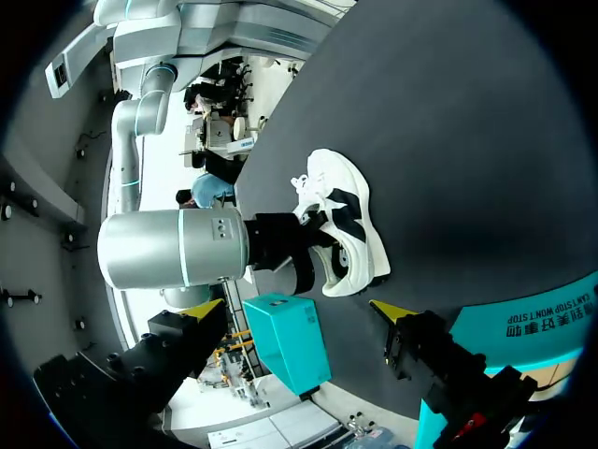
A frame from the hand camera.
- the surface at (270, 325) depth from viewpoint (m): 0.824
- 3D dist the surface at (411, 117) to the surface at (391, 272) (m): 0.268
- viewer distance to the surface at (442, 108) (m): 0.187
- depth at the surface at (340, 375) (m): 0.476
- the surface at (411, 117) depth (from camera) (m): 0.236
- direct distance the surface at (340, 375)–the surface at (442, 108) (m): 0.693
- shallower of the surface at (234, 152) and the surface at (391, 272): surface at (391, 272)
